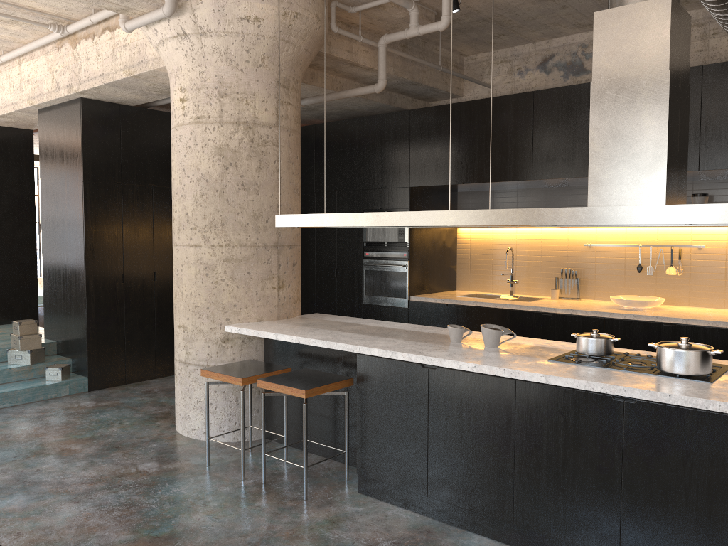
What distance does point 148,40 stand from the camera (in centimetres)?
522

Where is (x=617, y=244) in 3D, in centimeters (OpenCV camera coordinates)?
(264, -30, 658)

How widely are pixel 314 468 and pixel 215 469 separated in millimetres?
690

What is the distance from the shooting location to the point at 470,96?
763 centimetres

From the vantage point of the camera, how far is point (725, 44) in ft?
19.3

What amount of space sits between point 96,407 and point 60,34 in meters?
3.57

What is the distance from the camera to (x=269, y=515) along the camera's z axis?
370 cm

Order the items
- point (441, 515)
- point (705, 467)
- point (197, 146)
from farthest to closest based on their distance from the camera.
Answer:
point (197, 146)
point (441, 515)
point (705, 467)

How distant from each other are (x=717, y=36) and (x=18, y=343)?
24.4 feet

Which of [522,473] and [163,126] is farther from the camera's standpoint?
[163,126]

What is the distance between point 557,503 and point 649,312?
10.2ft

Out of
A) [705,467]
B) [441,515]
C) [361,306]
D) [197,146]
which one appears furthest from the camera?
[361,306]

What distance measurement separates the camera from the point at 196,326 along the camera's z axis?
500 cm

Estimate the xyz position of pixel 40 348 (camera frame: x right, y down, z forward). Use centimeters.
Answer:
(-334, 77, 651)

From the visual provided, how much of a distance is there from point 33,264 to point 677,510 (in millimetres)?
8225

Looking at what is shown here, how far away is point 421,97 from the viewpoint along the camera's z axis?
774 cm

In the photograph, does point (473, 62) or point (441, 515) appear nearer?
point (441, 515)

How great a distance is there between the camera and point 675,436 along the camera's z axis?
278 centimetres

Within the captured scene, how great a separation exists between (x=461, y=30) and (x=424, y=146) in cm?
125

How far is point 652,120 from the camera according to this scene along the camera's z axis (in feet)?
10.0

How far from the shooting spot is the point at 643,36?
306 cm

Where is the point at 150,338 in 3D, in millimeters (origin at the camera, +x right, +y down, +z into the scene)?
(-2399, 739, 7080)

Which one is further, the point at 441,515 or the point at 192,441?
the point at 192,441
